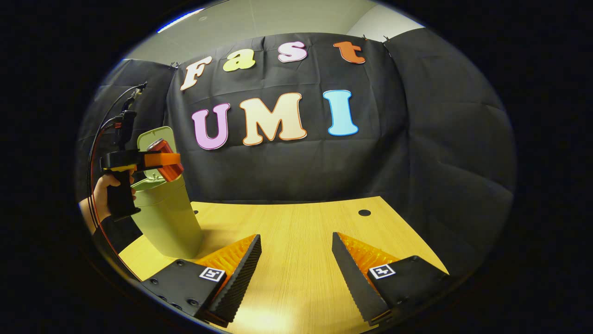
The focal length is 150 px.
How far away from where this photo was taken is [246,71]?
2.263 ft

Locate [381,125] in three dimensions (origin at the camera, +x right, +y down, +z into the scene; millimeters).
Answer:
(498, -357, 686)

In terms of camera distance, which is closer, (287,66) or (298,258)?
(298,258)

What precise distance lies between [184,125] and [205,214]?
68.4cm

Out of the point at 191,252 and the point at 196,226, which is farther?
the point at 196,226

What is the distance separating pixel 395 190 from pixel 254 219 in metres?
0.841

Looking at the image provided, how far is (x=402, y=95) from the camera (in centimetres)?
60.6

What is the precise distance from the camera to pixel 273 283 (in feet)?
0.946

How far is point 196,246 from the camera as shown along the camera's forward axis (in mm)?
391

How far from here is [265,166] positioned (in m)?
0.815

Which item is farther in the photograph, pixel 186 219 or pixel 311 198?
pixel 311 198

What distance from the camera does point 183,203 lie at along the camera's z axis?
38.4cm

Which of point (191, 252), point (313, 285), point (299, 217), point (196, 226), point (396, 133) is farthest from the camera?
point (396, 133)

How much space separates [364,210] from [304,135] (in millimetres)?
506

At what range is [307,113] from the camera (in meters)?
0.727

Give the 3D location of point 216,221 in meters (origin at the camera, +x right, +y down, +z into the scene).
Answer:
(-0.335, 0.200, 0.590)

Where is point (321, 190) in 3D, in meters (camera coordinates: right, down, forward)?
(0.164, 0.053, 0.830)

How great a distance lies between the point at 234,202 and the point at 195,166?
0.378 metres

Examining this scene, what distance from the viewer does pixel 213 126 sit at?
77.2 cm

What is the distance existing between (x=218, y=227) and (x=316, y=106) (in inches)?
31.75

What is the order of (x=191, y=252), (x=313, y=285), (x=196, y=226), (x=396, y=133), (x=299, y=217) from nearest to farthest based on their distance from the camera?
(x=313, y=285) < (x=191, y=252) < (x=196, y=226) < (x=299, y=217) < (x=396, y=133)

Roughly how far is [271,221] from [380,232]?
412 mm

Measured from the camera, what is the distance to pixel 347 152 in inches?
29.71
